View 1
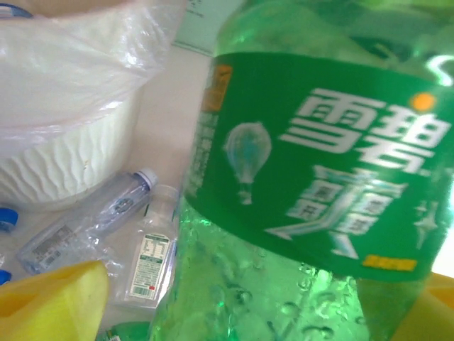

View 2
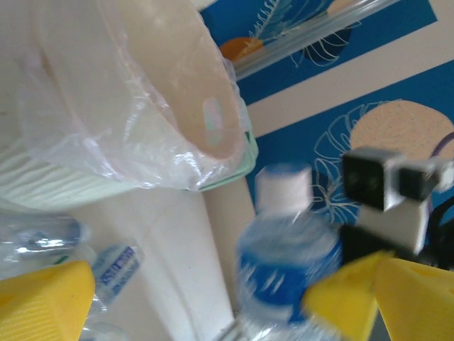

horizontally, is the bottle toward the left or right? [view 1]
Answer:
left
